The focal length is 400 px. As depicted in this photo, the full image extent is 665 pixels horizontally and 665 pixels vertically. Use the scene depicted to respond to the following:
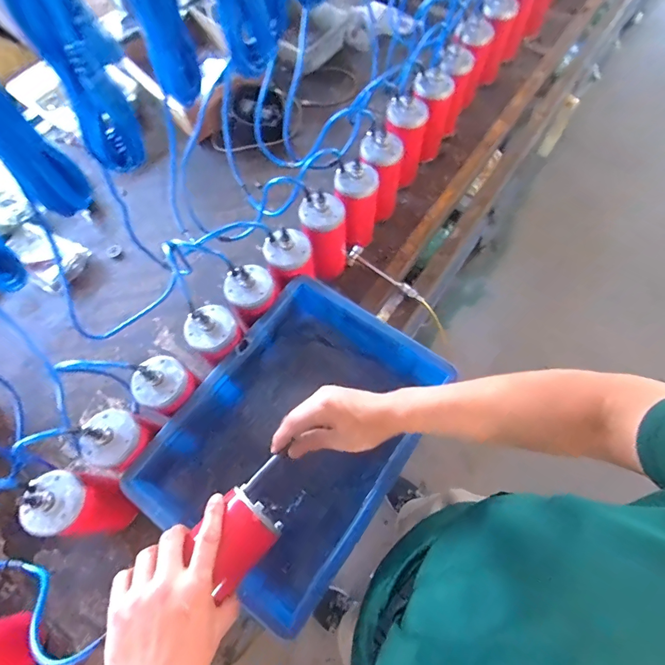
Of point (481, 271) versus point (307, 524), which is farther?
point (481, 271)

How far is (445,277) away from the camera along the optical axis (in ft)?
5.55

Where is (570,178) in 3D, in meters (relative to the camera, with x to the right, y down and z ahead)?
(0.768, -0.498, 1.292)

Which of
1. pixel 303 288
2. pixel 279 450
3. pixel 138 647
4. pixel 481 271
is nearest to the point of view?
pixel 138 647

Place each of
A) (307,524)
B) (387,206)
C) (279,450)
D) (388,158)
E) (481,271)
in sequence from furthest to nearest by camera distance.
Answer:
(481,271) → (387,206) → (388,158) → (307,524) → (279,450)

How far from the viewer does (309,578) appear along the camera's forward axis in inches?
20.22

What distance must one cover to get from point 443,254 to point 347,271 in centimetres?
20.6

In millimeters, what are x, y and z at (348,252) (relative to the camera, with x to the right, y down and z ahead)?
(33, -161, 810)

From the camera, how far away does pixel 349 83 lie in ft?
3.34

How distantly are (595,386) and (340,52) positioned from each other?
3.320 feet

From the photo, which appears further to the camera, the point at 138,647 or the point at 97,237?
the point at 97,237

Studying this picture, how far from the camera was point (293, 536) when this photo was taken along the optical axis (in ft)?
1.77

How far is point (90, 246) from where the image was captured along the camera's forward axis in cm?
82.6

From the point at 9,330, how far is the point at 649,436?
40.14 inches

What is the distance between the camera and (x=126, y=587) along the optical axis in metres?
0.38

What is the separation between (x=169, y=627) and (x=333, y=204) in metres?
0.58

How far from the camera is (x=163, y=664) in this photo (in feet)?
1.09

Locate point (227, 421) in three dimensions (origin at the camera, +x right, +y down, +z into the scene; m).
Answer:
(-0.159, 0.135, 0.607)

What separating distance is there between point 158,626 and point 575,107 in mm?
1455

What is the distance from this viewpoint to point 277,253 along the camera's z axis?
0.63 metres

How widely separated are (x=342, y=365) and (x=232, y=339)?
0.610 ft

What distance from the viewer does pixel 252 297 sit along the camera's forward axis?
0.60 metres

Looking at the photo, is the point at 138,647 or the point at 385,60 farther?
the point at 385,60
